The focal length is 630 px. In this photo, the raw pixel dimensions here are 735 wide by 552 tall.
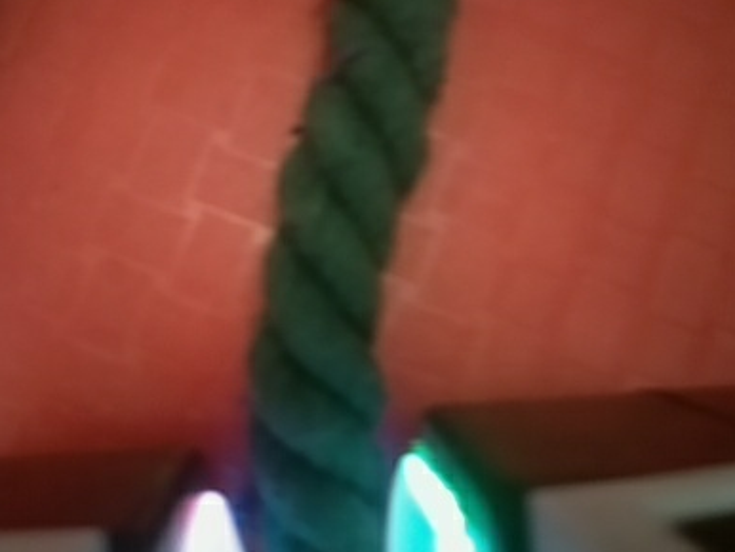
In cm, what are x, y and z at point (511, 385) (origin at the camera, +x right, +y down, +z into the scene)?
(1.7, 1.3, 7.4)

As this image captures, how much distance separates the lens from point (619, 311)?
3.04 inches

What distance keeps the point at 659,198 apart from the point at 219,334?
5.6 centimetres

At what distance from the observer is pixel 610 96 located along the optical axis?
7.9 centimetres

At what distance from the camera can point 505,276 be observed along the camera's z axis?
7.5 centimetres

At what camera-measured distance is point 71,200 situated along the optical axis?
6.7 centimetres

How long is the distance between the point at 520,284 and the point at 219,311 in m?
0.035

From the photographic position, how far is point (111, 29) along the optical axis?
0.226 feet

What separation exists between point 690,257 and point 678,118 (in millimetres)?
18

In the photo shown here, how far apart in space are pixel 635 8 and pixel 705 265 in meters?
0.034

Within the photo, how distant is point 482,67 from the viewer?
7.6cm

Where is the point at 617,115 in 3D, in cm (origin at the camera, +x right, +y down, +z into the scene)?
(3.1, -2.0, 7.9)

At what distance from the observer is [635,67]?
80mm

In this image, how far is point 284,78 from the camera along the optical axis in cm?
7.2

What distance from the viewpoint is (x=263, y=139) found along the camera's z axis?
0.071m

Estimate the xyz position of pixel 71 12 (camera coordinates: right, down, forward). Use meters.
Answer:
(-0.034, -0.030, 0.068)
